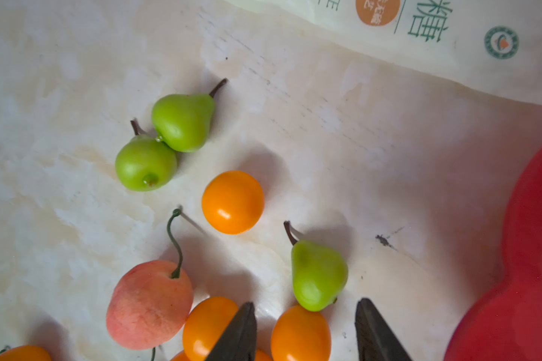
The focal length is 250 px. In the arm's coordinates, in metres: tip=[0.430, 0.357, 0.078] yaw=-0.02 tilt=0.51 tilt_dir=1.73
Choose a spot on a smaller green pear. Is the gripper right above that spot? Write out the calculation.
Smaller green pear: pixel (319, 263)
Going straight down, the gripper lands at: (309, 278)
Error right in the picture ≈ 0.005 m
Error up in the picture ≈ 0.007 m
Picture right, in the arm's axes = (cos(yaw), sin(yaw)) = (cos(-0.02), sin(-0.02)) = (1.000, -0.020)
Picture up, in the arm's axes = (-sin(yaw), cos(yaw)) = (0.020, 1.000)
Move = error right × picture right + error up × picture up = 0.005 × (1.000, -0.020) + 0.007 × (0.020, 1.000) = (0.005, 0.007) m
New position = tip + move = (0.430, 0.357) + (0.005, 0.007) = (0.435, 0.364) m
Length of the move = √(0.005² + 0.007²) = 0.009 m
Lined up (within 0.02 m)? 0.009 < 0.02, so yes
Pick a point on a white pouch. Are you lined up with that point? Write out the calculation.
White pouch: pixel (478, 21)
Going straight down, the gripper lands at: (309, 278)
Error right in the picture ≈ 0.091 m
Error up in the picture ≈ 0.126 m
Picture right, in the arm's axes = (cos(yaw), sin(yaw)) = (cos(-0.02), sin(-0.02)) = (1.000, -0.020)
Picture up, in the arm's axes = (-sin(yaw), cos(yaw)) = (0.020, 1.000)
Move = error right × picture right + error up × picture up = 0.091 × (1.000, -0.020) + 0.126 × (0.020, 1.000) = (0.094, 0.124) m
New position = tip + move = (0.430, 0.357) + (0.094, 0.124) = (0.524, 0.481) m
Length of the move = √(0.094² + 0.124²) = 0.156 m
Lined up (within 0.02 m)? 0.156 ≥ 0.02, so no
